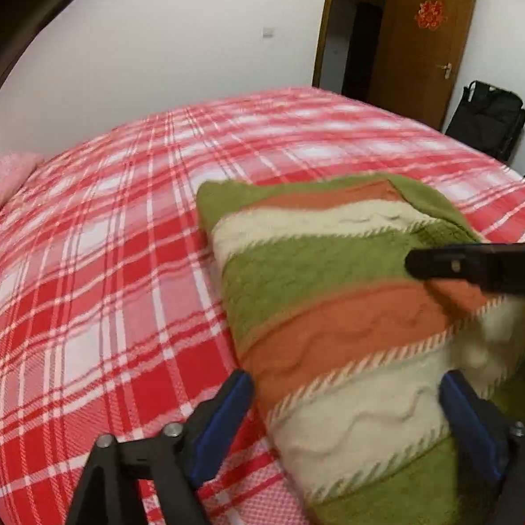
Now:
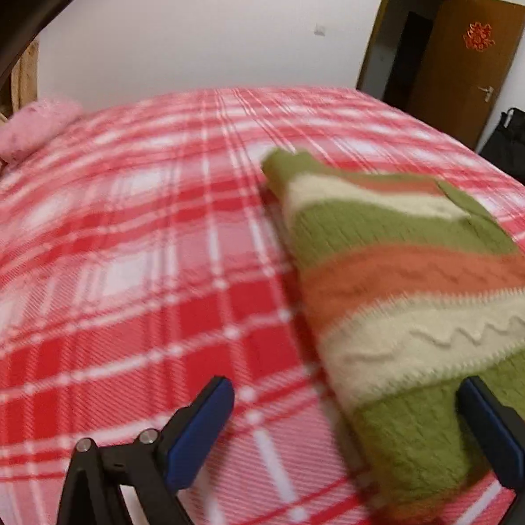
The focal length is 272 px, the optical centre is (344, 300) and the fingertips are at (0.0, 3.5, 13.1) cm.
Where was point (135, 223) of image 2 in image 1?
[86, 288]
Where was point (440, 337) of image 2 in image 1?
[398, 409]
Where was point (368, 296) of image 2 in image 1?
[304, 376]
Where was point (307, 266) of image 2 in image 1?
[242, 336]
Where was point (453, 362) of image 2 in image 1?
[417, 435]
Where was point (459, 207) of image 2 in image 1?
[416, 210]
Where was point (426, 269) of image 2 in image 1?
[375, 319]
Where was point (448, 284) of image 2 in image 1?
[404, 331]
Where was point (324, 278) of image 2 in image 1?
[259, 353]
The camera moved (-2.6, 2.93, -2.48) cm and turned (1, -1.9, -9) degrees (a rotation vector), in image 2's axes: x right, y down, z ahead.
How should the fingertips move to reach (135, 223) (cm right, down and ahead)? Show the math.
In image 1: (86, 288)
Lens distortion: too large to triangulate
Depth ~ 19.1 cm
Right of the camera ~ -19.5 cm
Down from the camera ~ -7.2 cm
From the fingertips = (right, down, depth) - fingertips = (-19.5, -7.2, 19.1) - (0.0, 3.5, 13.1) = (-19.5, -10.7, 6.0) cm
Between the fingers? no
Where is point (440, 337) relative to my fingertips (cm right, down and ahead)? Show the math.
In image 1: (398, 409)
Lens distortion: small
With the camera's turn undone = (398, 409) rotated by (-1, 1.9, 9) degrees = (389, 423)
Parallax in y = 423 - 337 = 86 px
Pixels from centre = 423 - 300 = 123 px
Depth = (focal length * move down - pixels from centre * move ahead) / parallax = (272 * 2.93 - 123 * (-2.48)) / 86 = (796.96 - (-305.04)) / 86 = 1102 / 86 = 12.8 cm
Right of the camera ~ 4.8 cm
Down from the camera ~ 1.9 cm
From the fingertips = (right, down, depth) - fingertips = (4.8, 1.9, 12.8) - (0.0, 3.5, 13.1) = (4.8, -1.6, -0.3) cm
Between the fingers? maybe
